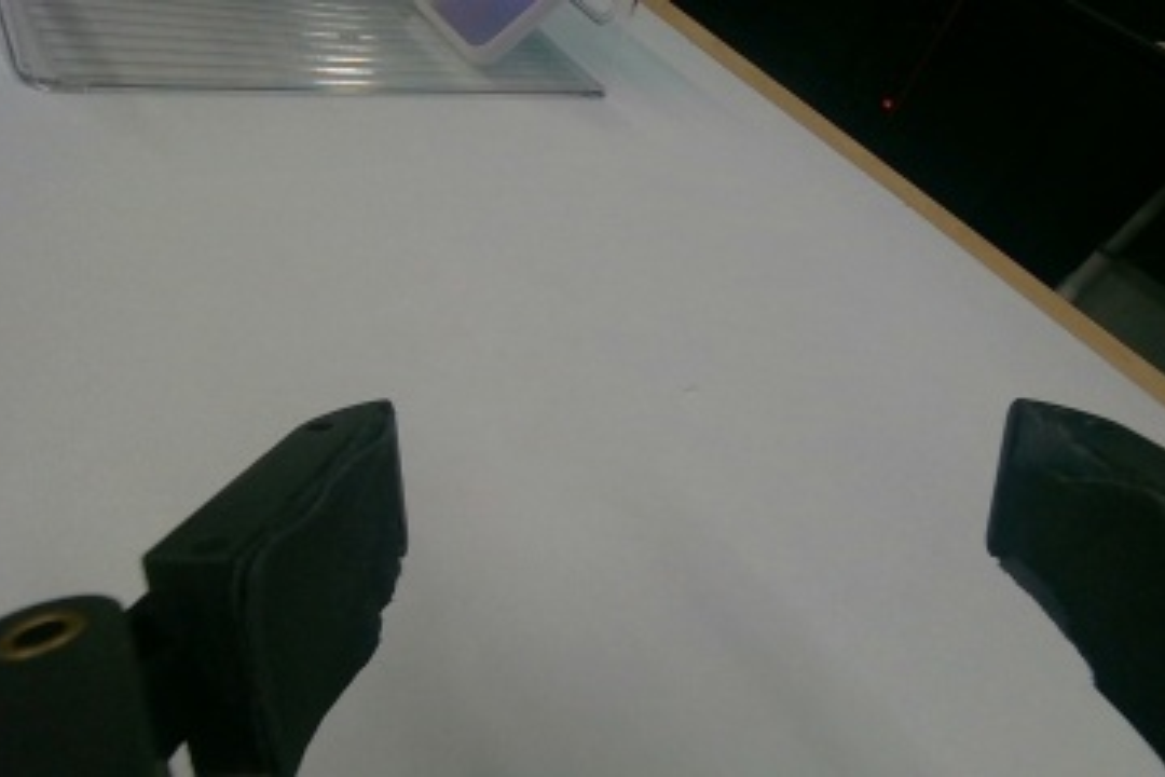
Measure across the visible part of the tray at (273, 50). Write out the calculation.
Actual size: about 24.3 cm
Edges: (4, 42), (557, 49)
Size in the image = sqrt((557 - 4)^2 + (49 - 42)^2) = 553 px
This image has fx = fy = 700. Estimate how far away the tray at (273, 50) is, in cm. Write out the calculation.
Depth = focal length * actual size / size in the image = 700 * 24.3 / 553 = 30.8 cm
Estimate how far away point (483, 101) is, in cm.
32.7
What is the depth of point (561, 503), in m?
0.186
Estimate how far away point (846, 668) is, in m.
0.182
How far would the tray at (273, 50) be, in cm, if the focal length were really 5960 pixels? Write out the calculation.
Depth = focal length * actual size / size in the image = 5960 * 24.3 / 553 = 261.9 cm
